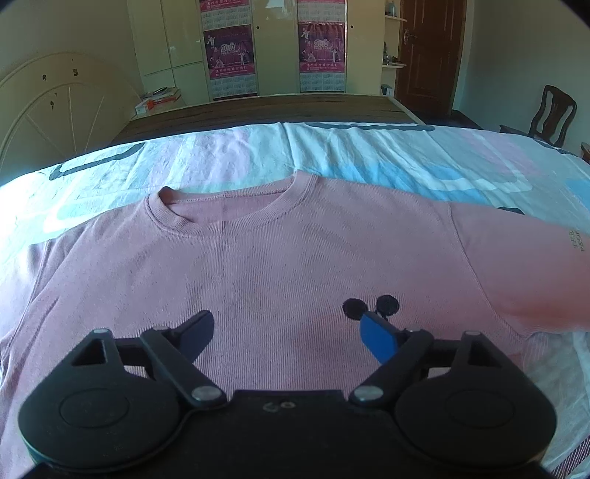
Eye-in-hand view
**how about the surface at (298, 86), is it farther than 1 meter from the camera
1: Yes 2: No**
1

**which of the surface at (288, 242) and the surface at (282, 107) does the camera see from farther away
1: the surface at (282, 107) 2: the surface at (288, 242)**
1

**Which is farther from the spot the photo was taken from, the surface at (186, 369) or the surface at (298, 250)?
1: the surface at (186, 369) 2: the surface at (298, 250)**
2

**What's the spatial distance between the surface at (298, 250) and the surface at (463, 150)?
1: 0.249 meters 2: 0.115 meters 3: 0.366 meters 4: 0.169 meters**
3

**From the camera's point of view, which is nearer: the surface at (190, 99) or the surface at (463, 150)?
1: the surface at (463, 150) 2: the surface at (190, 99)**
1

